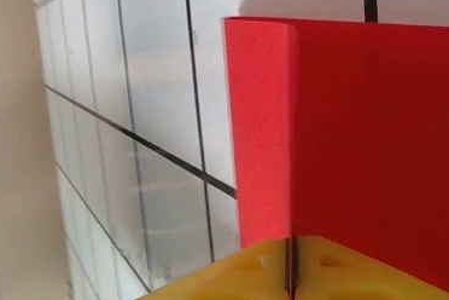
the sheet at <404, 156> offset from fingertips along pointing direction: 0.6 centimeters
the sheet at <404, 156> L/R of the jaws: right
